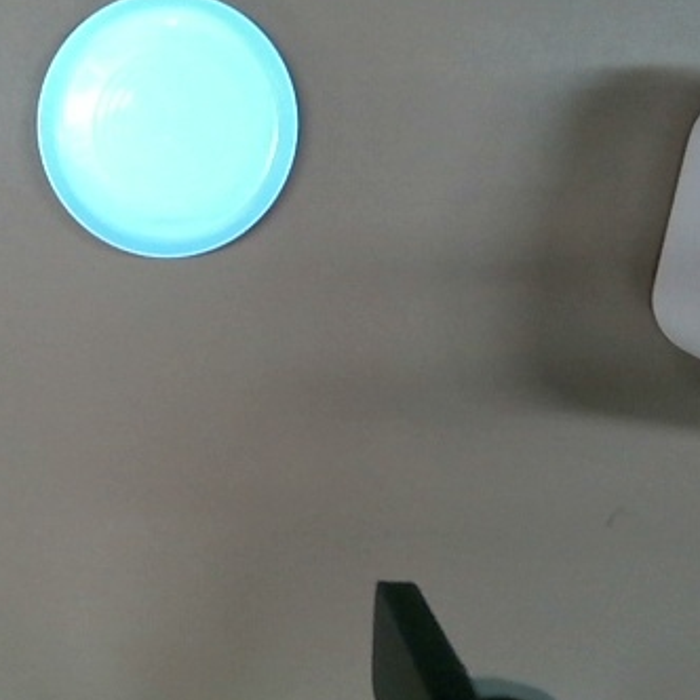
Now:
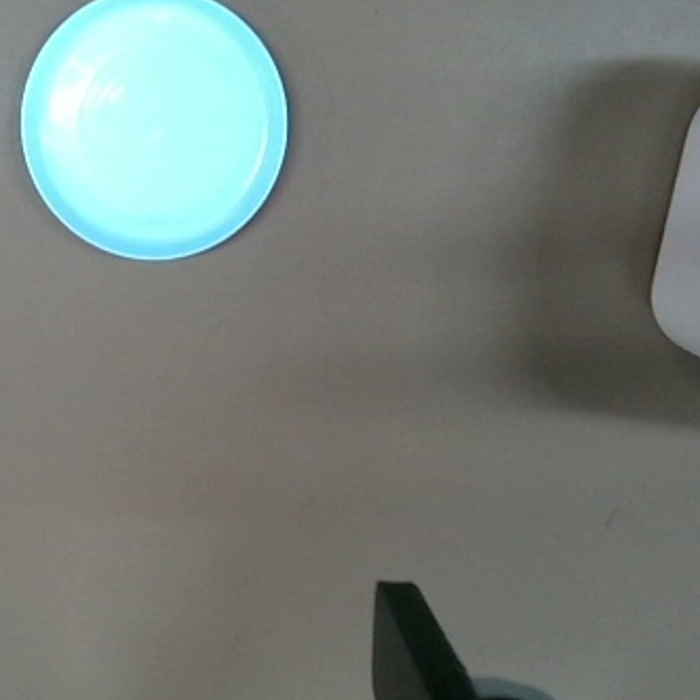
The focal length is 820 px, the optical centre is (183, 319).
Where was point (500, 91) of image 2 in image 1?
[506, 97]
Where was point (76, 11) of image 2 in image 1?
[93, 14]
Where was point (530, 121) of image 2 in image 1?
[534, 126]
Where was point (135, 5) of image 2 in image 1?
[151, 8]
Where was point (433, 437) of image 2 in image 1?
[437, 436]
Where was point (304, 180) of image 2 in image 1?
[313, 181]
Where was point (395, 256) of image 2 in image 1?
[401, 257]
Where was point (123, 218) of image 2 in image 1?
[135, 216]
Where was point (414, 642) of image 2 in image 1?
on the gripper
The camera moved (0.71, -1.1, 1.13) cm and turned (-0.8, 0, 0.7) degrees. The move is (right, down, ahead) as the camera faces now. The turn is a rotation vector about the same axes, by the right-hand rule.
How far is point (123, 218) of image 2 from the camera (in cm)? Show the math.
Match in image 1: (135, 216)
Lens distortion: small
Without the rotation = (135, 216) rotated by (0.8, 0, -0.7) degrees = (134, 205)
Shift in y = 205 - 218 = -13 px
Pixels from centre = 205 - 319 = -114 px
Depth = (focal length · move down - pixels from centre · move ahead) / shift = (820 · (-1.1) - (-114) · 1.13) / (-13) = (-902 - (-128.82)) / (-13) = -773.18 / (-13) = 59.5 cm
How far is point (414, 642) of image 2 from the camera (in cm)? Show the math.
Match in image 1: it moves with the camera, so can't triangulate
Depth by eye ≈ 12.6 cm
